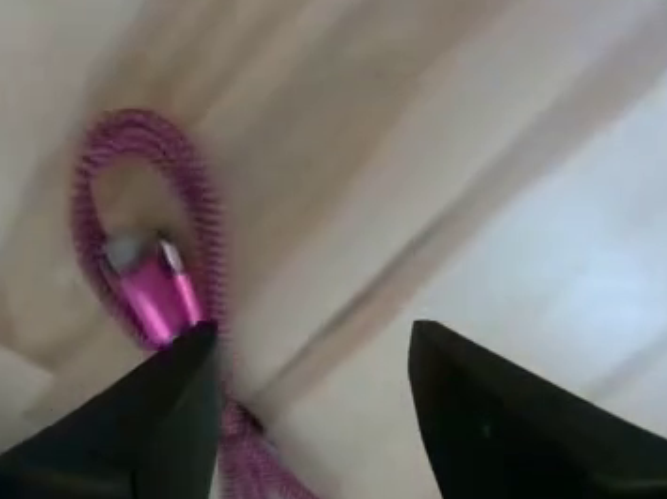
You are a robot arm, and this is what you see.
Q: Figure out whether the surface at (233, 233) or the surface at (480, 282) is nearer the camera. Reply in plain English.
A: Looking at the surface at (480, 282) and the surface at (233, 233), the camera sits closer to the surface at (233, 233).
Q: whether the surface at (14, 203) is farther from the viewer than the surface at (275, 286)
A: No.
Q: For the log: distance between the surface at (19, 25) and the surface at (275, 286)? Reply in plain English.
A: Measured point to point, the surface at (19, 25) and the surface at (275, 286) are 84 millimeters apart.
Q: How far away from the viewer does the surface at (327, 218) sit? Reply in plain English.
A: The z-distance from the camera to the surface at (327, 218) is 152 millimeters.
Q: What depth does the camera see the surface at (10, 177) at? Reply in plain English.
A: The surface at (10, 177) lies at roughly 129 millimeters from the camera.
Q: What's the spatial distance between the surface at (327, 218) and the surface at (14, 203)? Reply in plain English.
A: A string stretched from the surface at (327, 218) to the surface at (14, 203) would measure 74 millimeters.
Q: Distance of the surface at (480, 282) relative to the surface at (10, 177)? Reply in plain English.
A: The distance of the surface at (10, 177) from the surface at (480, 282) is about 122 millimeters.
